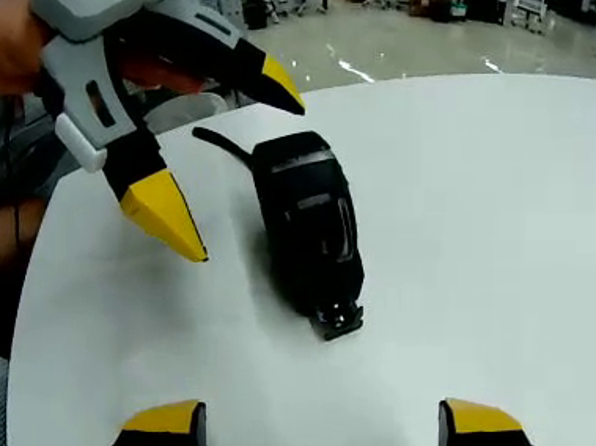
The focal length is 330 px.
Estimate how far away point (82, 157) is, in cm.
11.6
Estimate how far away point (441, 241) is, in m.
0.23
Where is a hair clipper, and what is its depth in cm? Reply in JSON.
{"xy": [309, 230], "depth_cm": 15.7}
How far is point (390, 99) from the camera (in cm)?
37.0
